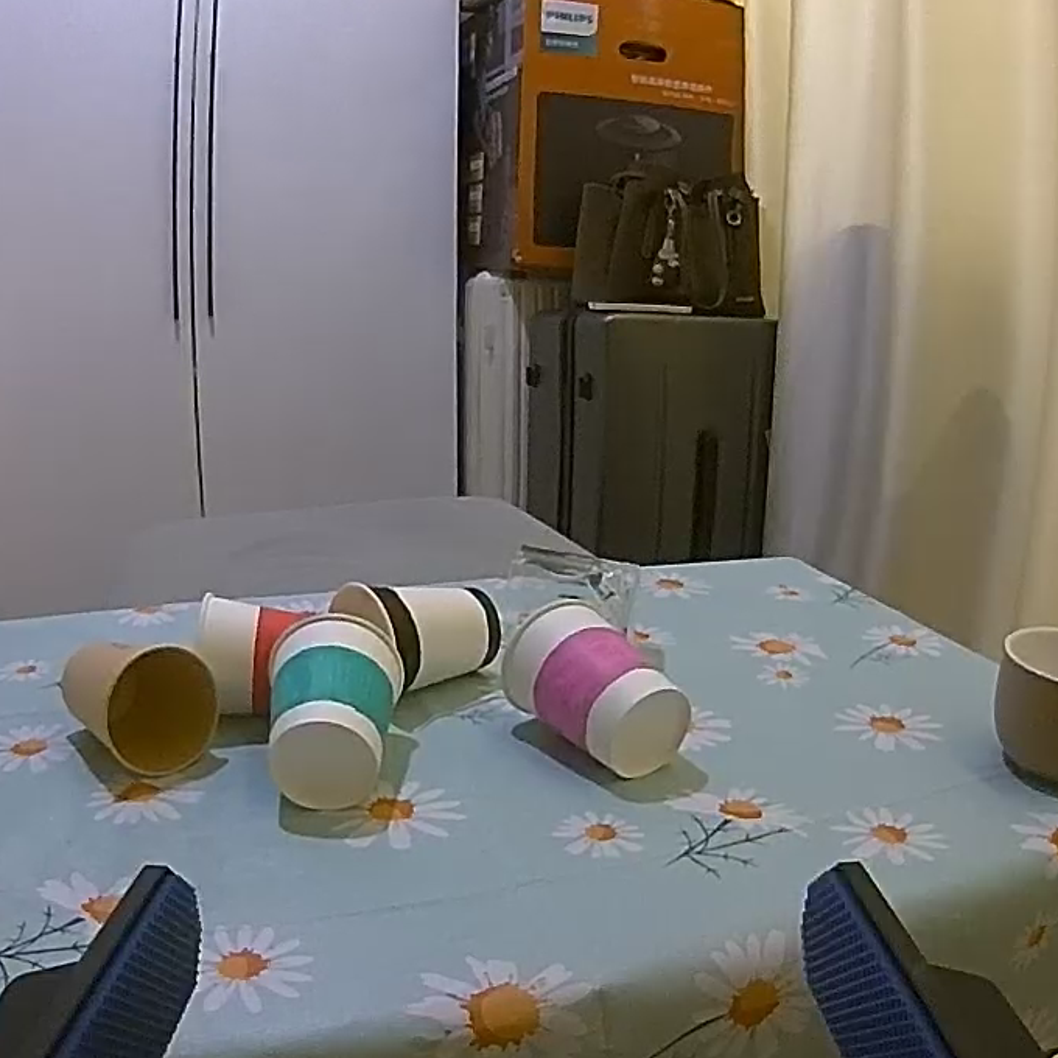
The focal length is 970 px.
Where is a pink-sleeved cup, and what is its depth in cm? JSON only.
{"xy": [598, 688], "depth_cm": 48.7}
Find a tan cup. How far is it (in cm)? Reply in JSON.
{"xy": [142, 704], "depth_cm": 48.3}
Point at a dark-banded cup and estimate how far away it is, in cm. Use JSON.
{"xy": [427, 629], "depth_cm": 56.7}
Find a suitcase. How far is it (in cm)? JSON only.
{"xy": [652, 439], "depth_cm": 141.8}
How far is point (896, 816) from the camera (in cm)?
45.1
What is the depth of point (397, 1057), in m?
0.32
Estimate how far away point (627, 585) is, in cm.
63.3
